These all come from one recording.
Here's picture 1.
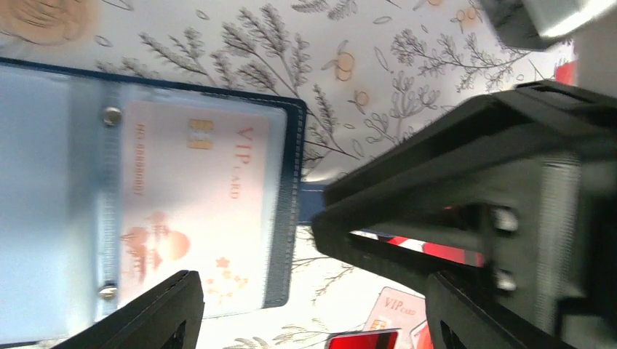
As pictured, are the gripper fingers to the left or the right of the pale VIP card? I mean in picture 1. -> right
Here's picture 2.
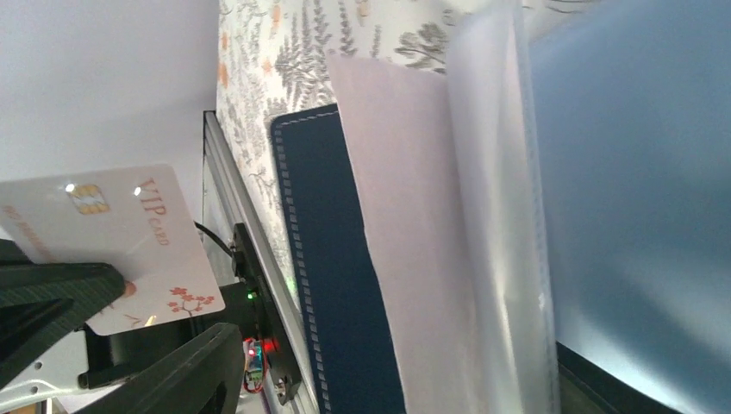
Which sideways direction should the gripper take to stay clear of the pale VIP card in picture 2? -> right
